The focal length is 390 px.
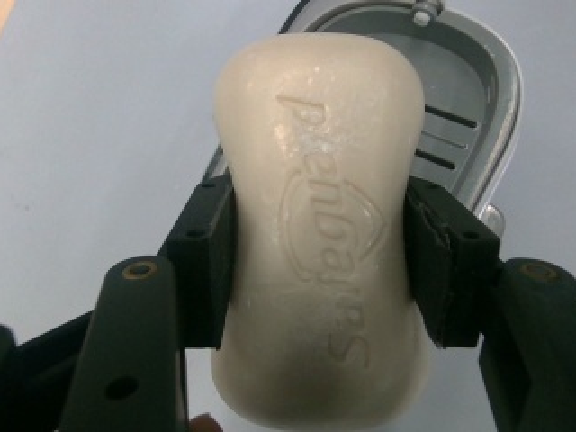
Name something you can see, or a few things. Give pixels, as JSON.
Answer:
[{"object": "grey soap dish", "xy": [474, 99]}]

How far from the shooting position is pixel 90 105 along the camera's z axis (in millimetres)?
197

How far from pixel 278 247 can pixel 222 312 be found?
0.062 feet

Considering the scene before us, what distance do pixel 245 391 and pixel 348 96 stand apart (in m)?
0.07

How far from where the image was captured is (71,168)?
196 mm

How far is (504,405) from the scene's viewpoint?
6.9 centimetres

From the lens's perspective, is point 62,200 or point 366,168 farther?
point 62,200

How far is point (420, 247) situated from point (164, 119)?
0.487 feet

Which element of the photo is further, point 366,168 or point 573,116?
point 573,116

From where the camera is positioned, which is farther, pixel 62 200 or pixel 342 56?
pixel 62 200

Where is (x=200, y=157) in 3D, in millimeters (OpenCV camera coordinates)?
(-42, -28, 190)

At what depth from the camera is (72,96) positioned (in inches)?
7.79

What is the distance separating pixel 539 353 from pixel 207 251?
0.06 metres

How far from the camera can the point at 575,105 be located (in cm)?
17.4

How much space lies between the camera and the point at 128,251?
19.2cm

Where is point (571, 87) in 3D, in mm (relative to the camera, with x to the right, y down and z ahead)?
(128, -58, 174)

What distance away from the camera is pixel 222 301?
0.285 feet

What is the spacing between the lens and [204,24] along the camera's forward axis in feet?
0.64
